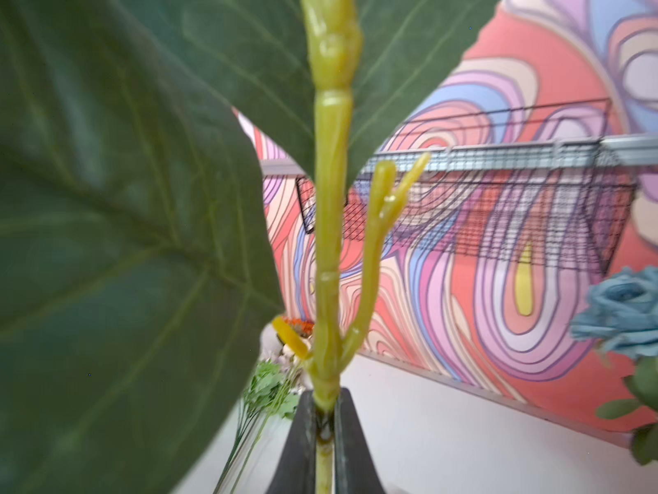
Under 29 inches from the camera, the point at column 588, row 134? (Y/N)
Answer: Y
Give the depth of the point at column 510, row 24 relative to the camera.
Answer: Close to 14.9 inches.
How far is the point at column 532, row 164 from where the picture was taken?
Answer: I'd estimate 15.0 inches.
